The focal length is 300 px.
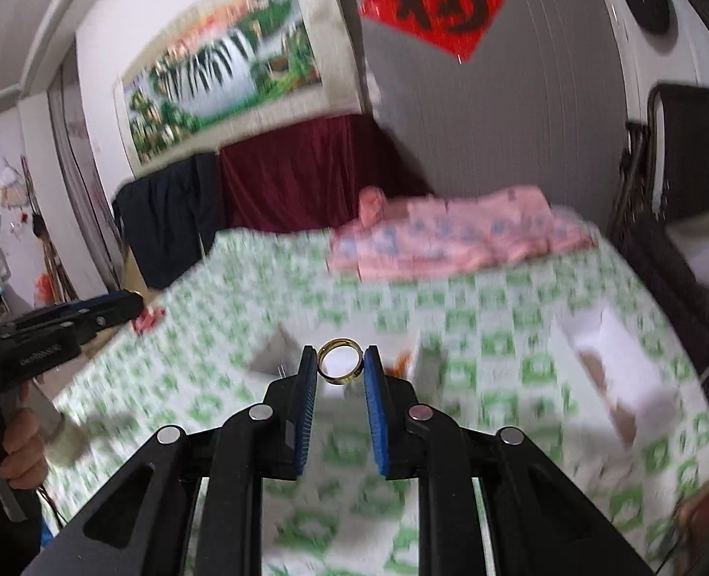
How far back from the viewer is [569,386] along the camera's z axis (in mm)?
247

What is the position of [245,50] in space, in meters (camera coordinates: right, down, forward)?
(-0.329, -0.741, 0.671)

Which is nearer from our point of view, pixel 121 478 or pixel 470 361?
pixel 121 478

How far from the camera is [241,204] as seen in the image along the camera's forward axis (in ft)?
2.57

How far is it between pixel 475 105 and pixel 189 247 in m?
1.04

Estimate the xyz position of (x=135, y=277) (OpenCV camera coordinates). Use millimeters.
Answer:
(-892, -39, 983)

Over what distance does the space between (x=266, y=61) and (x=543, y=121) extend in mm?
813

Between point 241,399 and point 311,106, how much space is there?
77.4 centimetres

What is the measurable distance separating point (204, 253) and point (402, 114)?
0.81 m

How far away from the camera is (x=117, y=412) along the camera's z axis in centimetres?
31.1

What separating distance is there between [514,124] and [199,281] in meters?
0.90

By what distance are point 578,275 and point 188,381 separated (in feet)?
2.07

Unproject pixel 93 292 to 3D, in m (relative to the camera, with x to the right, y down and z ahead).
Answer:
(-2.397, 0.058, 1.977)

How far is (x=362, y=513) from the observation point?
0.20 meters

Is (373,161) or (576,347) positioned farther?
(373,161)

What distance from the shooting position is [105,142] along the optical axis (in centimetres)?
107.5

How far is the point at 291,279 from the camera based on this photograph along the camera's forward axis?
1.856ft

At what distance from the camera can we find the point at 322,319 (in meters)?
0.45

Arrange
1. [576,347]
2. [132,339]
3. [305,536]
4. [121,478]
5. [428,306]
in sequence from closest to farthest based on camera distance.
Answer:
1. [121,478]
2. [305,536]
3. [576,347]
4. [428,306]
5. [132,339]

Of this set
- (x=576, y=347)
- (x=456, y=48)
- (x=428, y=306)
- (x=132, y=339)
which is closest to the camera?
(x=576, y=347)

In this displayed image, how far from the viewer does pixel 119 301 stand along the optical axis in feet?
0.52

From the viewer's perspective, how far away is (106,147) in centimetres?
109.1

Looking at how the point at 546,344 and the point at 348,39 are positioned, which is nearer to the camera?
the point at 546,344
